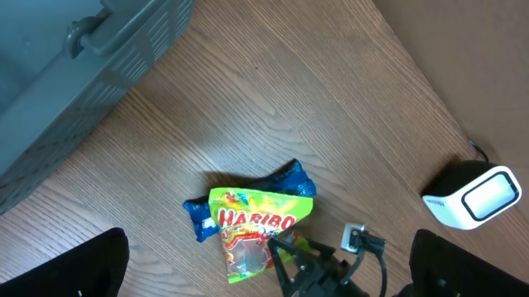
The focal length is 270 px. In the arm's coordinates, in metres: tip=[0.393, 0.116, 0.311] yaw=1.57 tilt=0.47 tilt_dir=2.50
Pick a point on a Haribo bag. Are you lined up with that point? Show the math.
Haribo bag: at (254, 214)
Spot straight below the gripper: (201, 154)
Offset right in the image ~ 0.067 m
Offset up in the image ~ -0.080 m
Image right, in the arm's axes = (cos(yaw), sin(yaw)) = (cos(1.57), sin(1.57)) = (0.001, 1.000)
Image up, in the arm's axes = (-sin(yaw), cos(yaw)) = (-1.000, 0.001)
Move = offset right * image right + offset up * image up = 0.067 * (0.001, 1.000) + (-0.080) * (-1.000, 0.001) = (0.080, 0.067) m
New position = tip + move = (0.393, 0.116) + (0.080, 0.067) = (0.473, 0.183) m
Distance to move = sqrt(0.080**2 + 0.067**2) = 0.104 m
Lined up (within 0.02 m)? 0.104 >= 0.02, so no
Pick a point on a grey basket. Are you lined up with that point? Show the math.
Grey basket: at (61, 91)
Spot straight below the gripper: (201, 154)
Offset right in the image ~ -0.098 m
Offset up in the image ~ 0.062 m
Image right, in the arm's axes = (cos(yaw), sin(yaw)) = (cos(1.57), sin(1.57)) = (0.001, 1.000)
Image up, in the arm's axes = (-sin(yaw), cos(yaw)) = (-1.000, 0.001)
Move = offset right * image right + offset up * image up = -0.098 * (0.001, 1.000) + 0.062 * (-1.000, 0.001) = (-0.062, -0.098) m
New position = tip + move = (0.393, 0.116) + (-0.062, -0.098) = (0.331, 0.018) m
Distance to move = sqrt((-0.062)**2 + (-0.098)**2) = 0.116 m
Lined up (within 0.02 m)? 0.116 >= 0.02, so no
